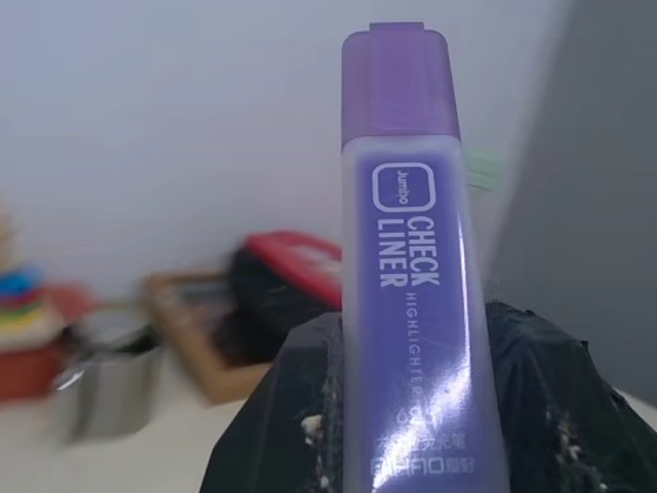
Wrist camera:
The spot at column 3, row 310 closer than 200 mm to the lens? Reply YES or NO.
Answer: NO
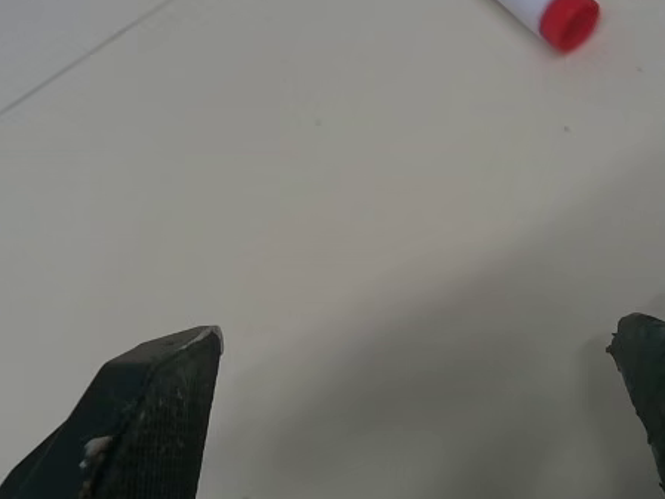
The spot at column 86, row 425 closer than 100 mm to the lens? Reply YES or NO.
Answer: YES
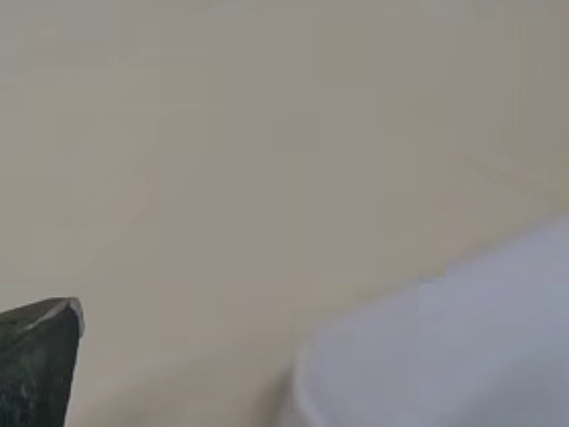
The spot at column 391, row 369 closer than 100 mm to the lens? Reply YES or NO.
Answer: NO
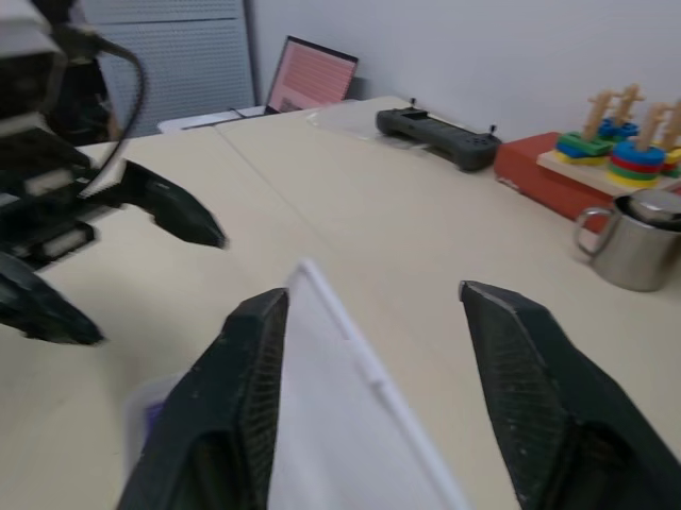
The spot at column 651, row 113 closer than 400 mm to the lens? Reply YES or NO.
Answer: NO
